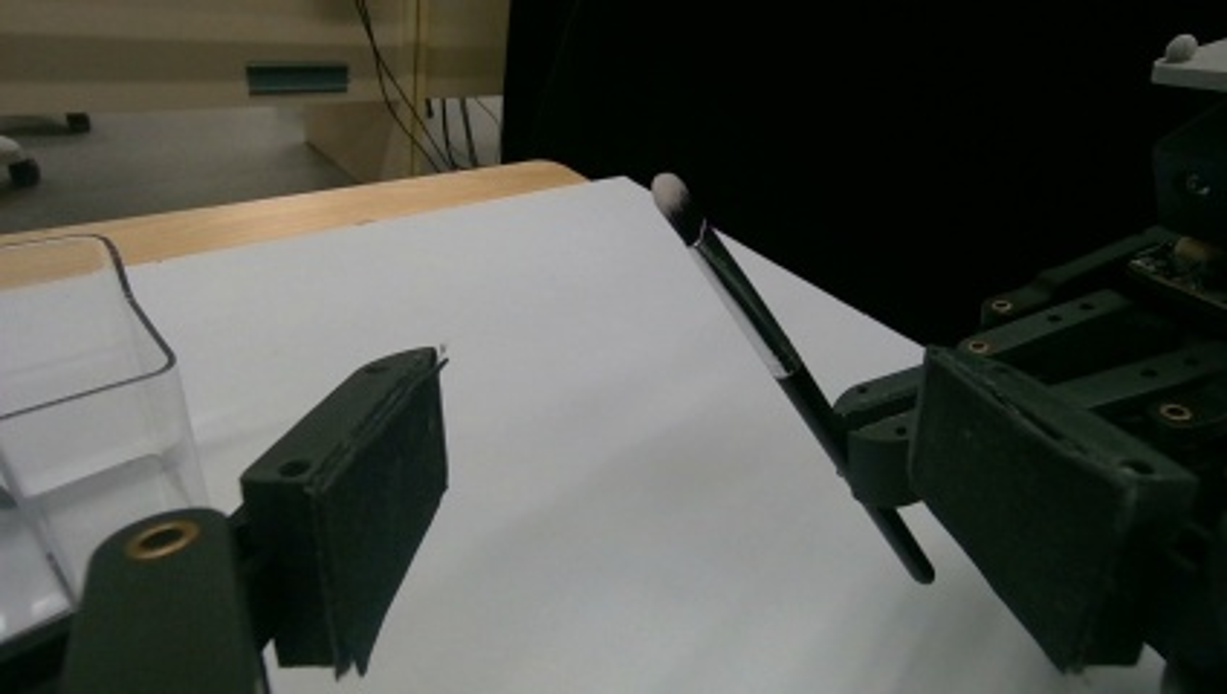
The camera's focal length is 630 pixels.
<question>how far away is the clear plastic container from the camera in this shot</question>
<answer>17.7 centimeters</answer>
